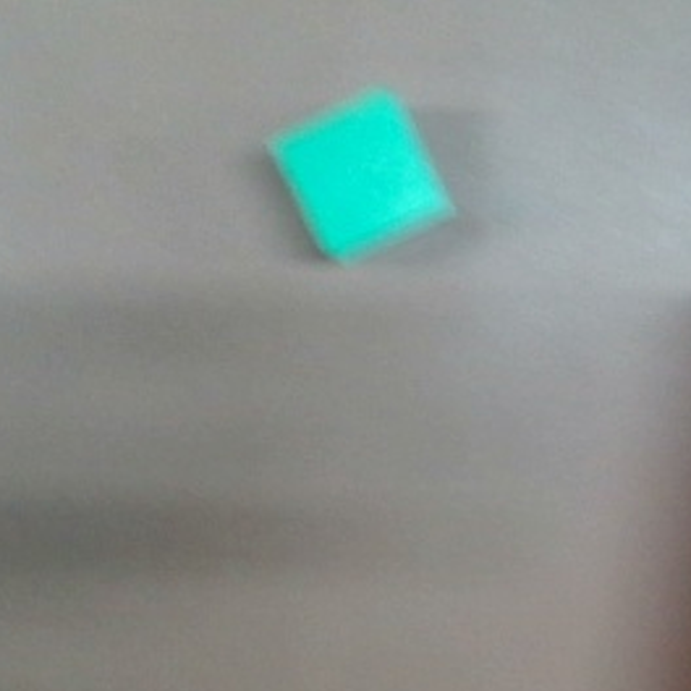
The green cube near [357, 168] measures 5.1 cm across.
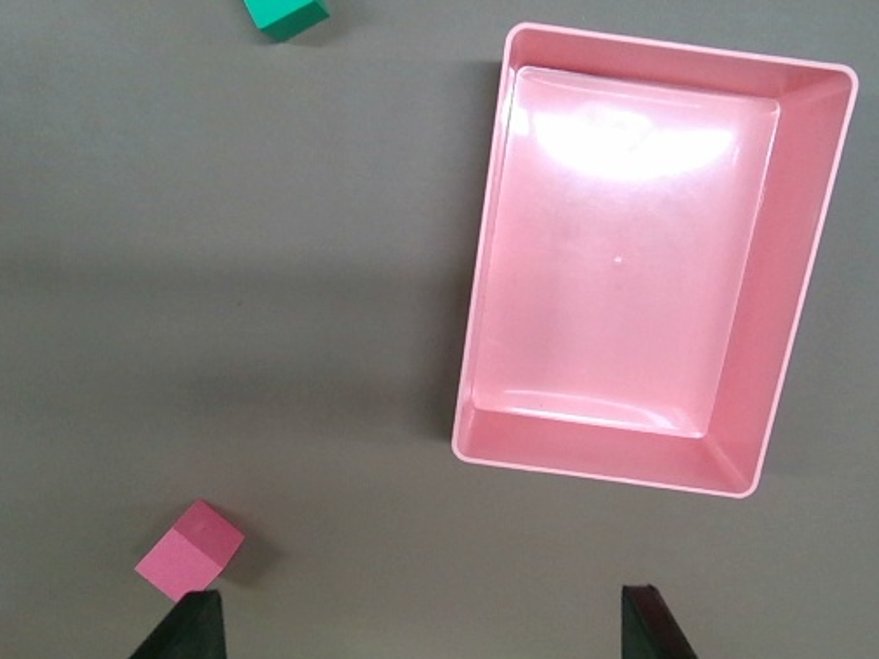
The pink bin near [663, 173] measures 25.8 cm across.
